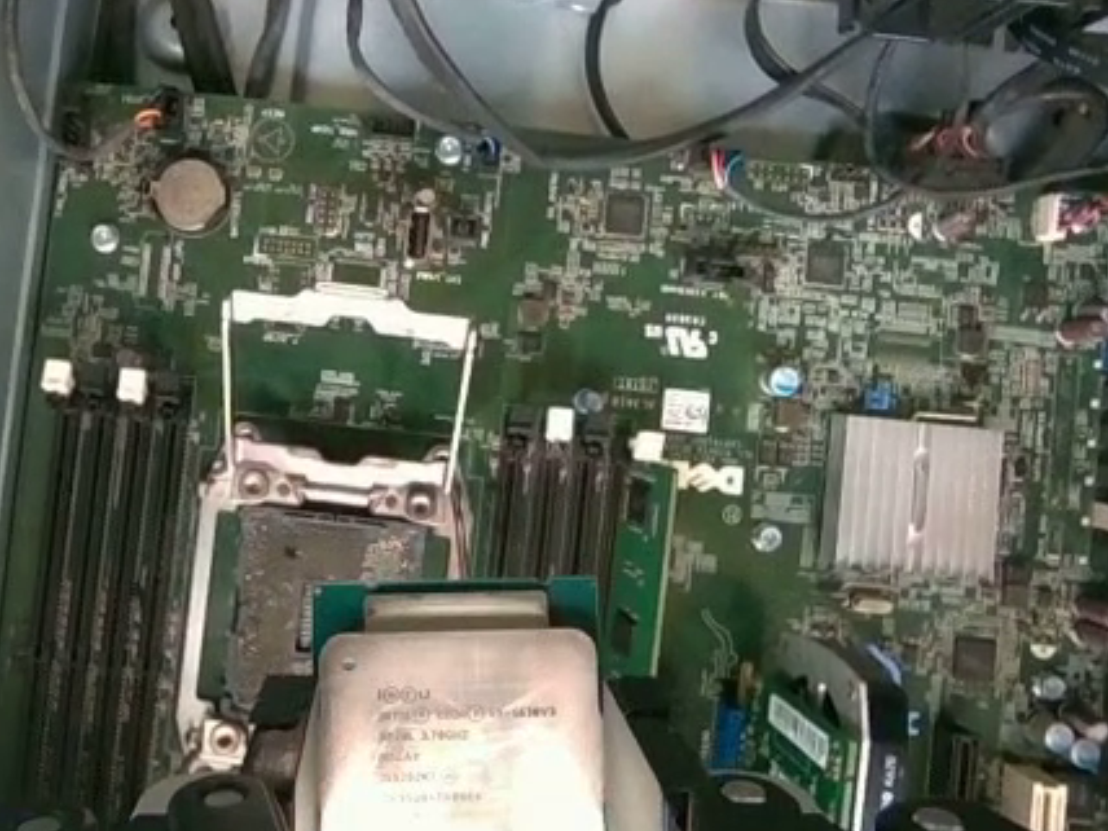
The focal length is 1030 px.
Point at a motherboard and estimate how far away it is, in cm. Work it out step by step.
Position in the image: (348, 345)
Edge pixels: (22, 444), (1090, 530)
Apparent span = √((1090 − 22)² + (530 − 444)²) = 1071 px
Physical span ≈ 30.1 cm
Depth = focal length × physical span ÷ apparent span = 1030 × 30.1 ÷ 1071 = 28.9 cm
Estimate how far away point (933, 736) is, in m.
0.281
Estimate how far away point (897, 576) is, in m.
0.285
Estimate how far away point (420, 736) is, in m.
0.152
